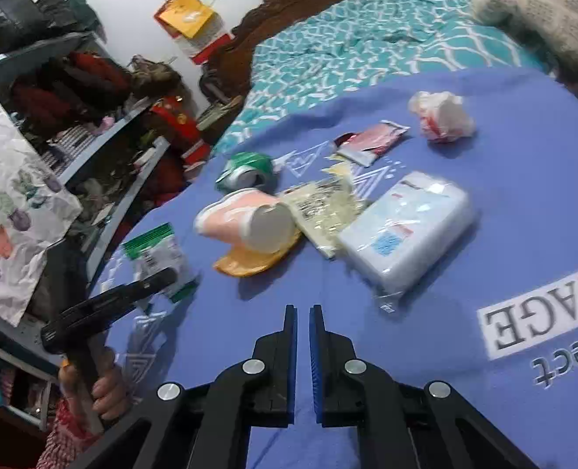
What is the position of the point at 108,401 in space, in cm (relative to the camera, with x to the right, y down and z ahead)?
(-19.7, 17.3, 20.0)

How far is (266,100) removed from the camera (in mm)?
853

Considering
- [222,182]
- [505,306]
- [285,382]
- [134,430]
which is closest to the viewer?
[134,430]

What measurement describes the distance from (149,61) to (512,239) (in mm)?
2481

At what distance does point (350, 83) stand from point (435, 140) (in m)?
0.46

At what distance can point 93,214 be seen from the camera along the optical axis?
1181 millimetres

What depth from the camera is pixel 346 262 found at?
0.23 m

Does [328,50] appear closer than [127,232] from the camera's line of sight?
Yes

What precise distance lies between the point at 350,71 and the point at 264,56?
124.2 cm

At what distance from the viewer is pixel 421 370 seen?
13.4 cm

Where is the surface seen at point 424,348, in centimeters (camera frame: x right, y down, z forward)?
(8.4, 7.0, 14.2)

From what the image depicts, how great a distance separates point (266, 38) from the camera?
167.1cm

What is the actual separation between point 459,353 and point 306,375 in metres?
0.11

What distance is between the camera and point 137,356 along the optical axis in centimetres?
29.8

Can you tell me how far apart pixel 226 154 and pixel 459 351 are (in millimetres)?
572

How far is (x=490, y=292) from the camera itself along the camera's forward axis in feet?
0.45

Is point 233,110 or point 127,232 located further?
point 233,110

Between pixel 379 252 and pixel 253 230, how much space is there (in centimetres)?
10.9

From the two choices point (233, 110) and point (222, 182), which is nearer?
point (222, 182)

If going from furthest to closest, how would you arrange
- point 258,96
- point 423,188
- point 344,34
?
1. point 344,34
2. point 258,96
3. point 423,188

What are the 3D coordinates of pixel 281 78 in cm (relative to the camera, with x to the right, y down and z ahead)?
(-3.6, -62.7, 95.8)

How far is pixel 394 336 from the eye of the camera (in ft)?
0.52

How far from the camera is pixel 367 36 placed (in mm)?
948
